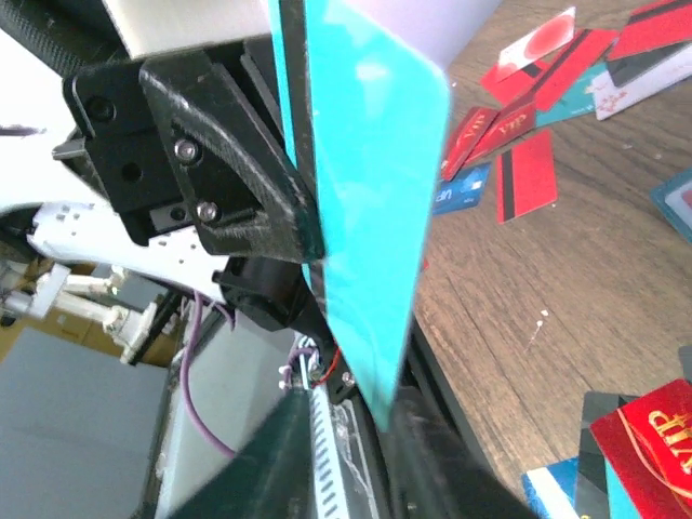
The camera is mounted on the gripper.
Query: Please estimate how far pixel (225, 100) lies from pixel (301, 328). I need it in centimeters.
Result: ~35.3 centimeters
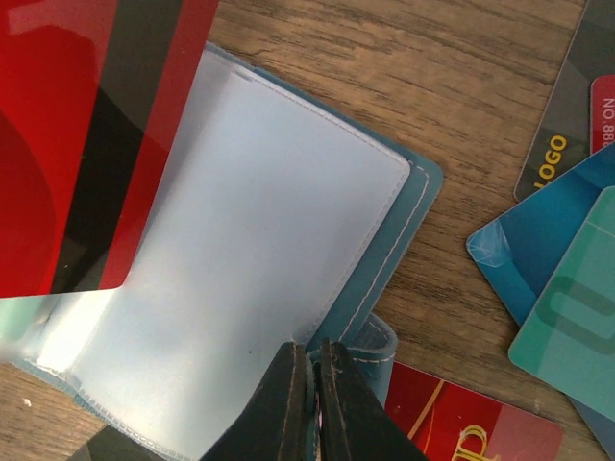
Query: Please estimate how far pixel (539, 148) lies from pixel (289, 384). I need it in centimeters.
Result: ~8.9 centimeters
